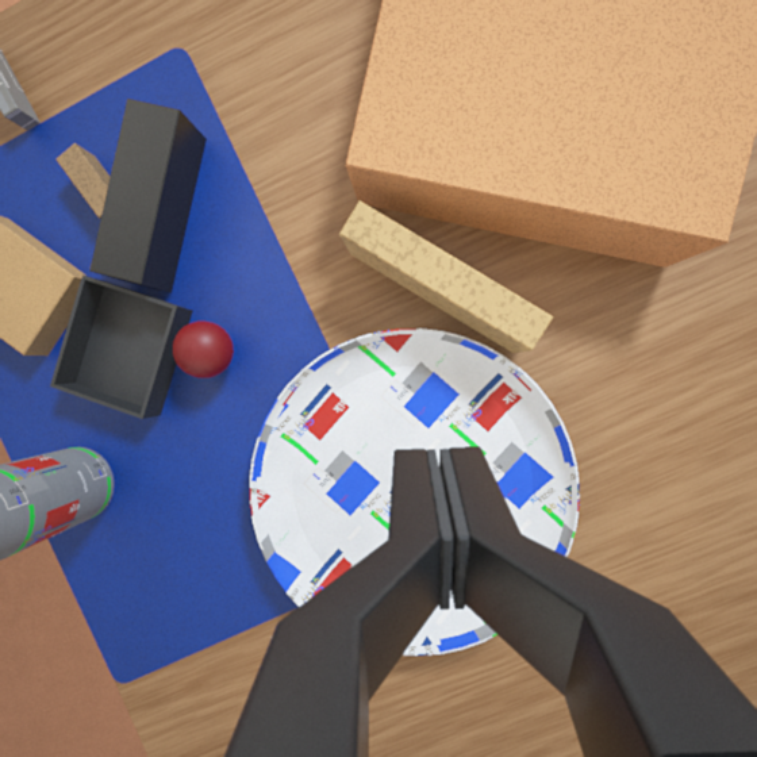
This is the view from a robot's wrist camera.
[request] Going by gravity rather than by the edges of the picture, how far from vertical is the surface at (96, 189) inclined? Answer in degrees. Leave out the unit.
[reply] 89
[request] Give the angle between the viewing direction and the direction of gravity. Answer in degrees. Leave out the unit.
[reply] 5
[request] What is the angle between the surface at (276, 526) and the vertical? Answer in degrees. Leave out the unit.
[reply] 56
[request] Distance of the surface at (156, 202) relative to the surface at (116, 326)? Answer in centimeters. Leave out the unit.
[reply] 9.7
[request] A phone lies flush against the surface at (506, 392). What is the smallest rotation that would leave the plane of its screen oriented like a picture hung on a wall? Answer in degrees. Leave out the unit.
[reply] 63
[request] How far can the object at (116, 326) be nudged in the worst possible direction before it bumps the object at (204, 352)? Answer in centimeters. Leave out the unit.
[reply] 0.6
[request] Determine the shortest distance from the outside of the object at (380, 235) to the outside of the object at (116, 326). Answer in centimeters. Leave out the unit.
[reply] 11.9
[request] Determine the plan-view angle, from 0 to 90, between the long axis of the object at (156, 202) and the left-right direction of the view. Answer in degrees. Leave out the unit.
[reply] 76
